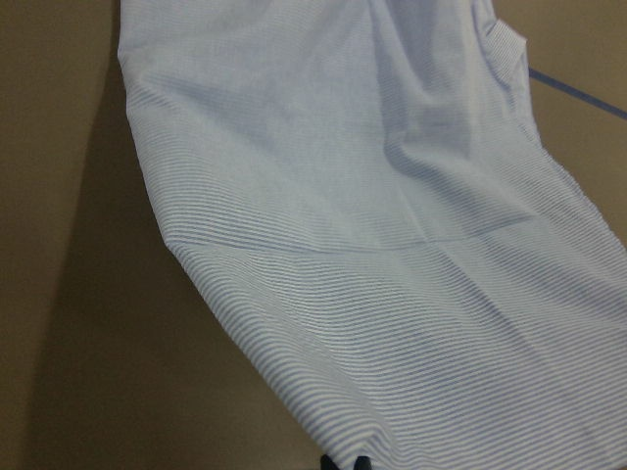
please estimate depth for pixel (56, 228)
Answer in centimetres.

31.1 centimetres

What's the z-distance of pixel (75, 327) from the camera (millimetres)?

308 millimetres

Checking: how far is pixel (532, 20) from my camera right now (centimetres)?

54.7 centimetres

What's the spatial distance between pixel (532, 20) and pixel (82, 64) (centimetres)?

50.2 centimetres

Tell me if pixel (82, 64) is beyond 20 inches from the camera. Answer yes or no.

no

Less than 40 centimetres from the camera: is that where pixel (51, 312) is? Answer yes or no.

yes

